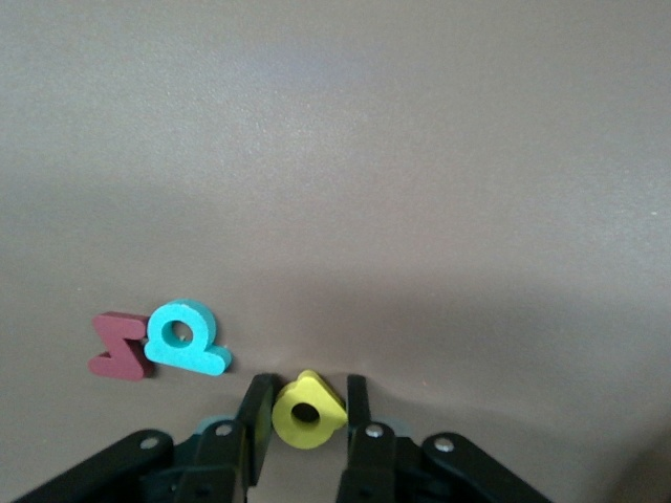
Can you estimate how far the teal round-bowled letter at (185, 337) is from the point at (79, 427)? A rough figure will do.
6 cm.
The point at (387, 369) to the point at (47, 132), how far? A rough figure will do.
16 cm.
Any idea how far the point at (232, 424) is from the point at (170, 310)? A rough figure will do.
5 cm.
Find the depth of the teal round-bowled letter at (185, 337). A rough figure will do.
16 cm.
